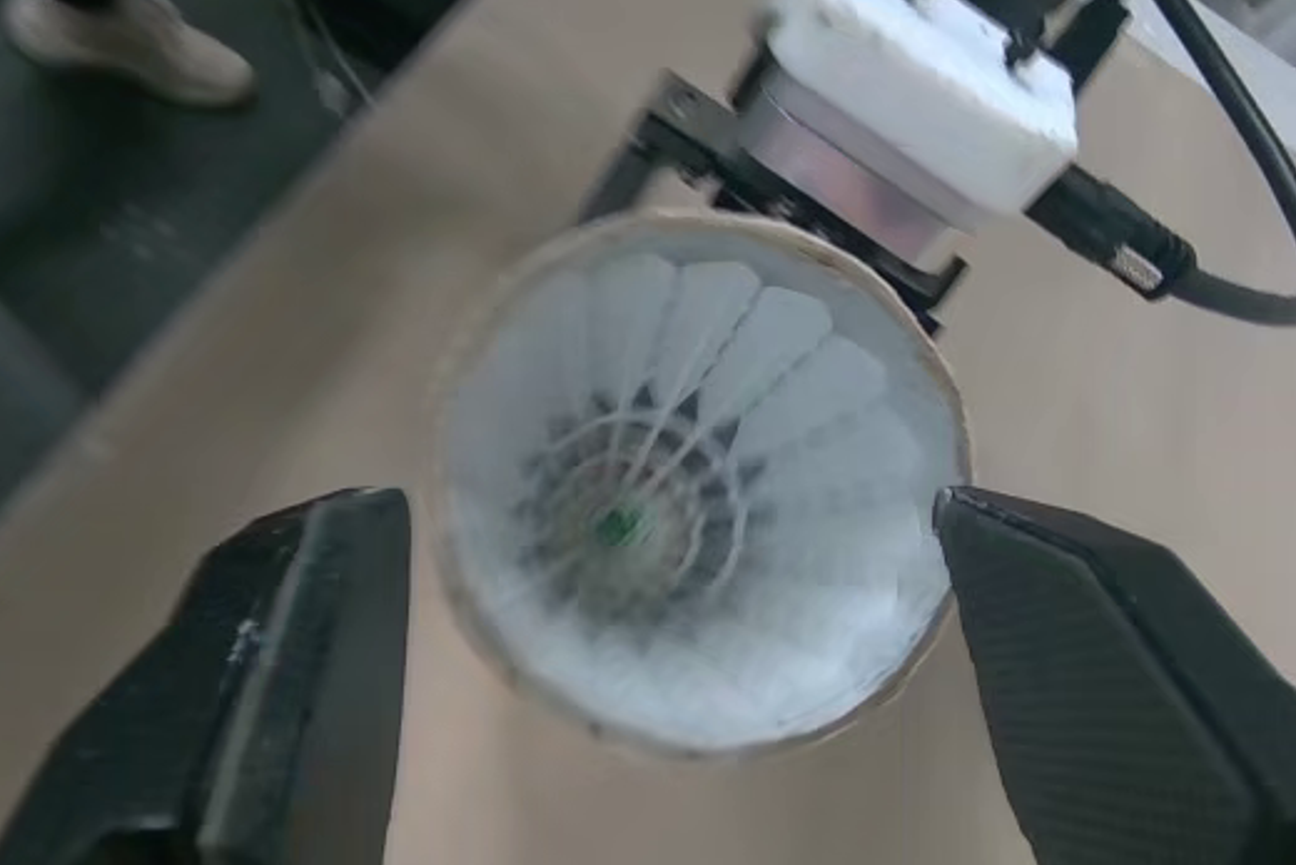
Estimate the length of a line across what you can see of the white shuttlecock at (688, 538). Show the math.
Physical span ≈ 6.8 cm
Opposite edges: (655, 746), (740, 217)
Span in the image = √((740 − 655)² + (746 − 217)²) = 536 px
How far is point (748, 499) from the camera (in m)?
0.154
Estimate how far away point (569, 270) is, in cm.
12.4
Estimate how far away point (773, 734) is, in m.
0.124
